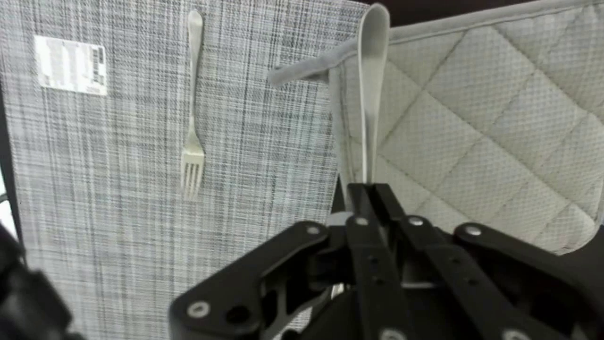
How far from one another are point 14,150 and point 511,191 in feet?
1.484

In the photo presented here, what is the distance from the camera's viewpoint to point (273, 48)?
1.042ft

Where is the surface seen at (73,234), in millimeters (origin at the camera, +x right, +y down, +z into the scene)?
(-254, 70, 384)

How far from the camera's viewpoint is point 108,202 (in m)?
0.370

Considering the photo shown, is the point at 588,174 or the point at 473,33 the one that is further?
the point at 588,174

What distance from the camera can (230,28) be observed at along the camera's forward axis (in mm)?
312

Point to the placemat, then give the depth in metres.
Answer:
(264, 165), 0.360 metres

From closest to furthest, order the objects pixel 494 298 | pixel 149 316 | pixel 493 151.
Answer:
pixel 494 298 → pixel 493 151 → pixel 149 316

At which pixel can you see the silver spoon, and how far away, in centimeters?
(372,80), 16.3 centimeters

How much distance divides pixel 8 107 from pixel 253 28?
9.76 inches

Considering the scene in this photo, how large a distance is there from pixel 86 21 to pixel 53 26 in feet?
0.098

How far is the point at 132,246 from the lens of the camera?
39.0 centimetres

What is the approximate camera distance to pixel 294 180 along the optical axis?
0.367 meters

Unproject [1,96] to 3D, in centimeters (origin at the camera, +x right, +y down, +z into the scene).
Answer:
(-28.6, -7.1, 32.8)

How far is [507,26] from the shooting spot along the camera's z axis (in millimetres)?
213

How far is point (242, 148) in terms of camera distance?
35.3cm

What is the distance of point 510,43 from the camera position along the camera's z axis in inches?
8.51

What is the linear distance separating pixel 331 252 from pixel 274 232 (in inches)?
10.83

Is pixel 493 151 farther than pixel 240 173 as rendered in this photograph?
No

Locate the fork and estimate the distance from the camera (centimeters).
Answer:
(192, 118), 33.3 centimeters
